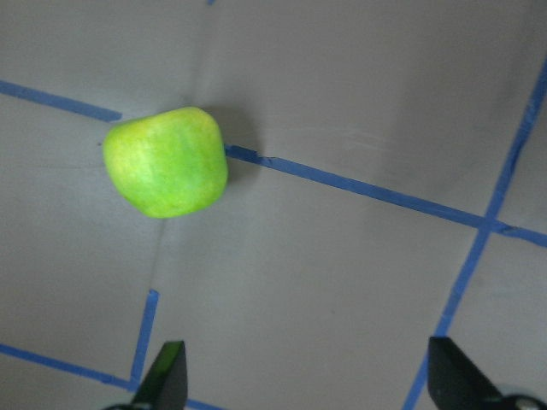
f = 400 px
**Question:** More than 0.5 meters between the camera and the surface at (58, 248)?
A) No
B) Yes
**Answer:** A) No

**Question:** Tell me if the surface at (415, 381) is farther away than the surface at (517, 132).
A) Yes
B) No
**Answer:** A) Yes

**Question:** Has the surface at (415, 220) got more than 0.5 meters of space between it and the camera?
A) Yes
B) No
**Answer:** B) No

**Question:** Length of the straight line joining the surface at (415, 220) and the surface at (387, 240)?
A) 0.027 meters
B) 0.015 meters
**Answer:** A) 0.027 meters

**Question:** From this vantage point, how far off is the surface at (20, 207)?
A) 0.337 meters
B) 0.581 meters
C) 0.195 meters
**Answer:** A) 0.337 meters

